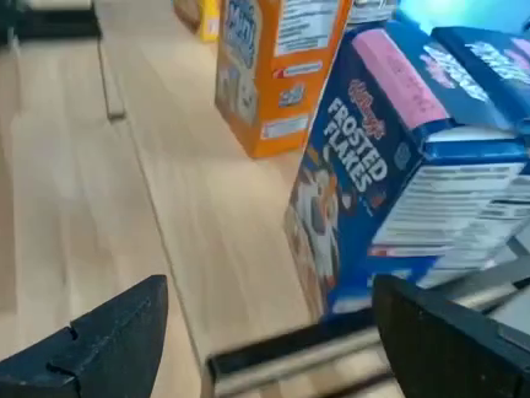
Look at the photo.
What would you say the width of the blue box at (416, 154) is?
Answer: 7.7 cm.
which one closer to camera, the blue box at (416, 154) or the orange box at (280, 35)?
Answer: The blue box.
